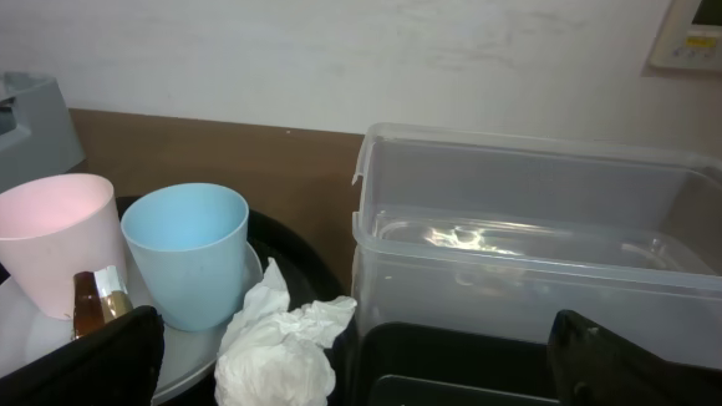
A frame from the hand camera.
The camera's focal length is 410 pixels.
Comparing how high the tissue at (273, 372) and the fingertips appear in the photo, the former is lower.
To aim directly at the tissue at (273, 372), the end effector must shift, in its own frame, down.
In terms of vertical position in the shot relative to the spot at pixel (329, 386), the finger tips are further up.
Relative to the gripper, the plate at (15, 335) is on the left.
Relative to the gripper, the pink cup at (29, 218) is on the left.
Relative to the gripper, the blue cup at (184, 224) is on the left.
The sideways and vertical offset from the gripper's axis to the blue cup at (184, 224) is 12.4 centimetres left and 8.0 centimetres down.
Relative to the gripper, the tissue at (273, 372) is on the left.
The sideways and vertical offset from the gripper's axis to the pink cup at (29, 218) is 22.6 centimetres left and 6.7 centimetres down.
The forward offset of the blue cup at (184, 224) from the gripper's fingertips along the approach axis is 18.1 centimetres.
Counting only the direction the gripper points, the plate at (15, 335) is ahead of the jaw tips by 12.8 centimetres.
